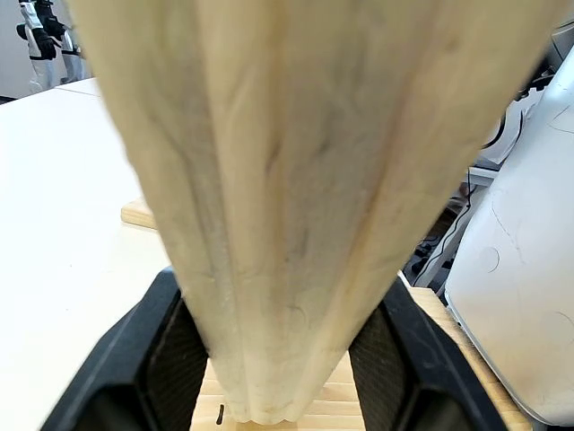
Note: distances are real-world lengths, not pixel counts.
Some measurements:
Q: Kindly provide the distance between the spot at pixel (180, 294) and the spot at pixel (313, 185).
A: Roughly 4.4 centimeters
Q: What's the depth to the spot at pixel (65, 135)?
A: Roughly 45.8 centimeters
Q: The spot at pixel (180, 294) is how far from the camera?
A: Roughly 6.5 centimeters
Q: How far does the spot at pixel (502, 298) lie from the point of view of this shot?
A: Roughly 19.7 centimeters
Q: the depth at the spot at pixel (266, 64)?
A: Roughly 3.2 centimeters
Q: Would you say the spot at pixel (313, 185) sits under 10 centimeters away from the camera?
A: Yes
